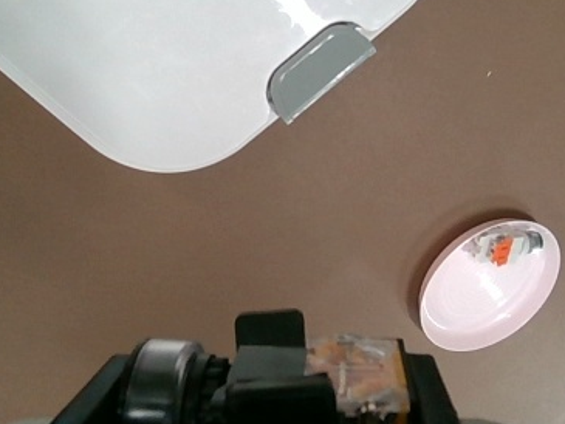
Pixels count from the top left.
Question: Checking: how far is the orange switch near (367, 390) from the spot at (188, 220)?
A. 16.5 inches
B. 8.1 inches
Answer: A

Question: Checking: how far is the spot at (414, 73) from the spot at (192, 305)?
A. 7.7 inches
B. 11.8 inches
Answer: B

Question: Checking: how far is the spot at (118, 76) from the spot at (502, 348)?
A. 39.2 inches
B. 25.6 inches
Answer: B

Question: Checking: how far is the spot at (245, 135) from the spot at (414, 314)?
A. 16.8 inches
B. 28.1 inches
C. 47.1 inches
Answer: A

